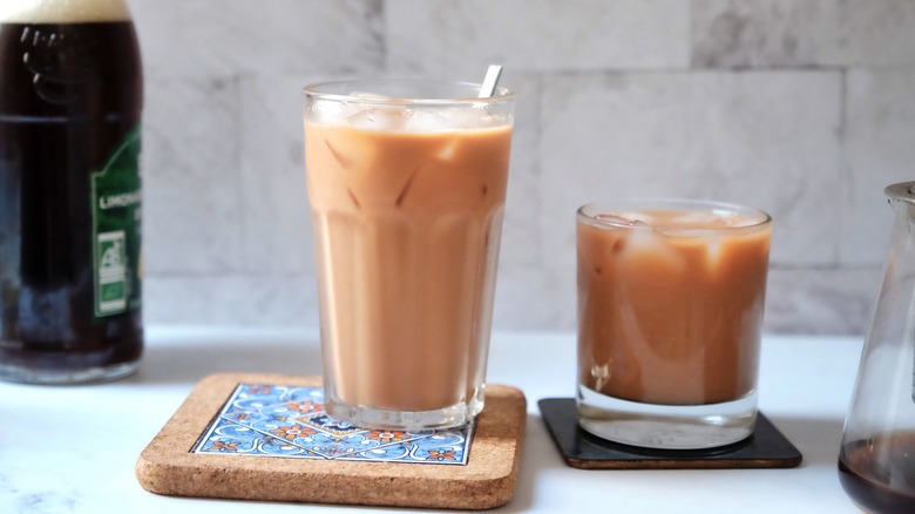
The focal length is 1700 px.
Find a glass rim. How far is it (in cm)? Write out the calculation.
Pixel: (392, 100)
Edge pixels: (303, 90), (514, 95)
Size in the image = √((514 − 303)² + (95 − 90)²) = 211 px
Real size ≈ 8.9 cm
Distance = focal length × real size ÷ size in the image = 1700 × 8.9 ÷ 211 = 71.7 cm
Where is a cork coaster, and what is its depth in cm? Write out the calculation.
Pixel: (326, 451)
Edge pixels: (150, 444), (520, 458)
Size in the image = √((520 − 150)² + (458 − 444)²) = 370 px
Real size ≈ 14.8 cm
Distance = focal length × real size ÷ size in the image = 1700 × 14.8 ÷ 370 = 68.0 cm
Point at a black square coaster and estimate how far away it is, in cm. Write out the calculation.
Pixel: (662, 459)
Edge pixels: (554, 438), (800, 459)
Size in the image = √((800 − 554)² + (459 − 438)²) = 247 px
Real size ≈ 10.2 cm
Distance = focal length × real size ÷ size in the image = 1700 × 10.2 ÷ 247 = 70.2 cm
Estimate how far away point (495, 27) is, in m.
0.892
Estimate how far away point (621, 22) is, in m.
0.888
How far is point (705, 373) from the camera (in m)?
0.702
